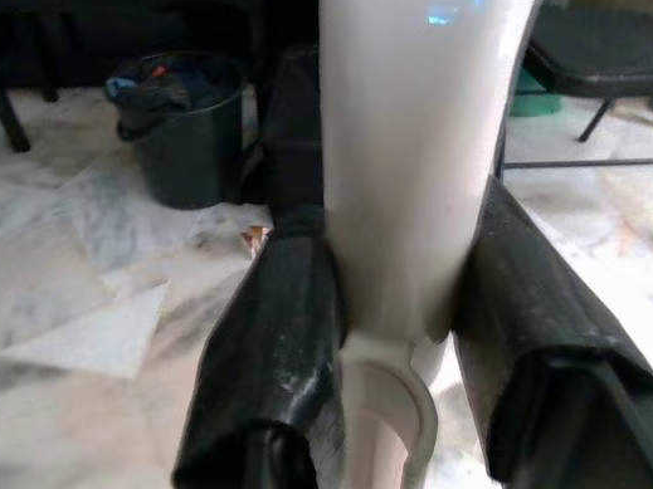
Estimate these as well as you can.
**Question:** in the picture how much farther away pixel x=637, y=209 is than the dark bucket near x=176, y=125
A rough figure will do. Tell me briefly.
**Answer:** 21 cm.

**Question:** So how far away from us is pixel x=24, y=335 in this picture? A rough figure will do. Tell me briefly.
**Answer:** Estimated at 94 cm.

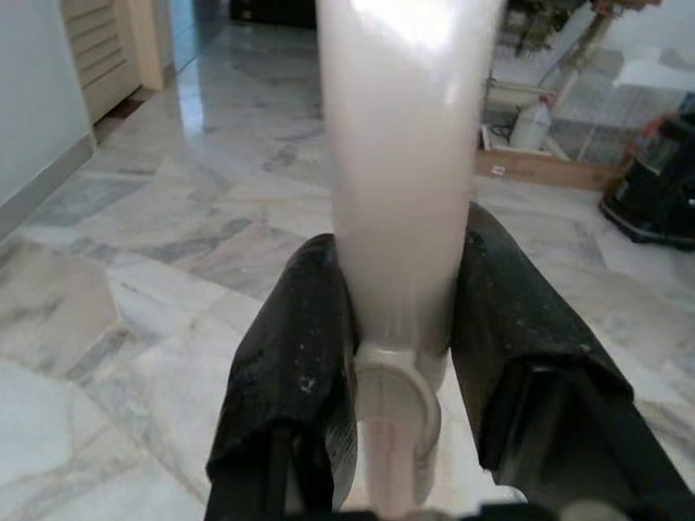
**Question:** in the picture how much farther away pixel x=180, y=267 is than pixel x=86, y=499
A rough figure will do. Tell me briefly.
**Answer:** 46 cm.

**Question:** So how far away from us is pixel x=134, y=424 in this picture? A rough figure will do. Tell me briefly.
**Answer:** Estimated at 85 cm.

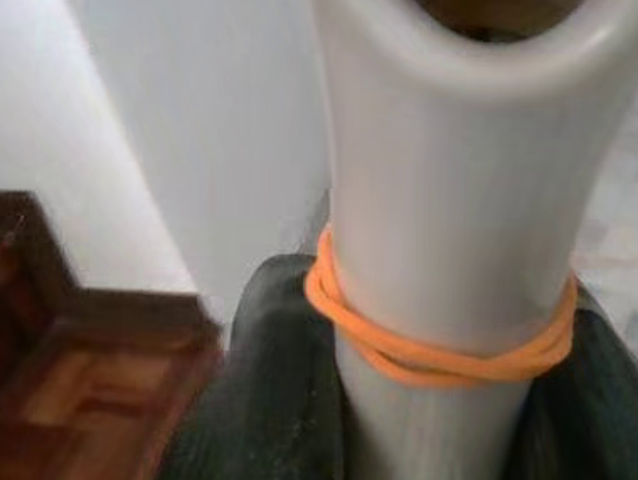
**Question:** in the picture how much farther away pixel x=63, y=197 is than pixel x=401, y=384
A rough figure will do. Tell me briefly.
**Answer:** 82 cm.

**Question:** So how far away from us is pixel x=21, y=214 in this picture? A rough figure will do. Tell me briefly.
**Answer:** Estimated at 91 cm.

